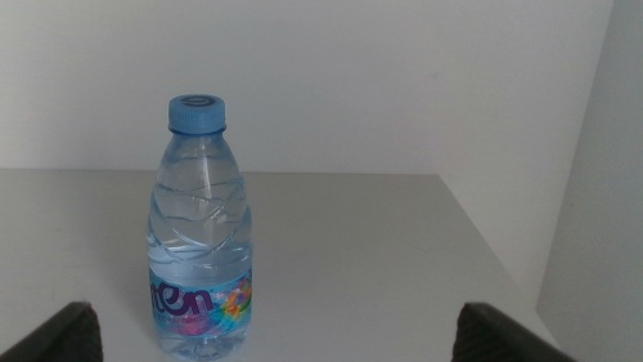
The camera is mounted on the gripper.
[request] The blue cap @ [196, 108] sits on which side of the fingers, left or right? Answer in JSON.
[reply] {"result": "left"}
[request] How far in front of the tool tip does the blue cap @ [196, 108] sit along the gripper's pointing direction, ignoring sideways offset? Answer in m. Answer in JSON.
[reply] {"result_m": 0.214}
